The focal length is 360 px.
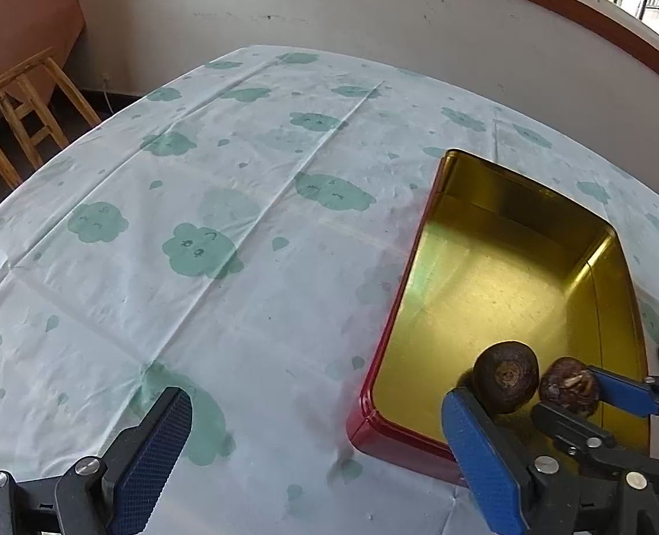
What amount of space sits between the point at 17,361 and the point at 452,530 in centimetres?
27.5

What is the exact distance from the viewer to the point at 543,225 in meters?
0.266

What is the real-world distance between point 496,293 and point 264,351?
0.164 metres

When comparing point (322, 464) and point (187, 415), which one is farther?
point (322, 464)

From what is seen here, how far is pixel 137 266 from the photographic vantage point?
0.219 meters

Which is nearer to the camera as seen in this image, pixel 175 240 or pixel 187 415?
pixel 187 415

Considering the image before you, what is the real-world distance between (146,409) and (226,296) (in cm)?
8.4

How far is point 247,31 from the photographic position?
1.031 m

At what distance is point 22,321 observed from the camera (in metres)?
0.177

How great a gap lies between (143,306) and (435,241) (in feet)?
0.681

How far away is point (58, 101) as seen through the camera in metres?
1.600

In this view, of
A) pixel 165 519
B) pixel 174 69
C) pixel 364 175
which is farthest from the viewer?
pixel 174 69

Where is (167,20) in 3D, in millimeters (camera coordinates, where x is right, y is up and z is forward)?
(-643, 1032, 1100)

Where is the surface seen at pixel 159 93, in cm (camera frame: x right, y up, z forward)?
(-22.8, 24.4, 41.0)

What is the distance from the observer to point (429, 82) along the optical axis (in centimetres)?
50.5

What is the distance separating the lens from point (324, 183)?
294 mm

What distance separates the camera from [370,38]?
89.5 cm

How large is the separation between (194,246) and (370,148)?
0.649ft

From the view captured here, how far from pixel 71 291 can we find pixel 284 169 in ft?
0.654

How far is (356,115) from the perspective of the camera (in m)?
0.390

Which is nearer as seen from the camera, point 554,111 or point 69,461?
point 69,461

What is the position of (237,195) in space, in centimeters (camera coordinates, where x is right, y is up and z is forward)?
(-7.3, 5.8, 27.4)

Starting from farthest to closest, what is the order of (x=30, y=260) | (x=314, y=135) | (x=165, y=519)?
(x=314, y=135), (x=30, y=260), (x=165, y=519)
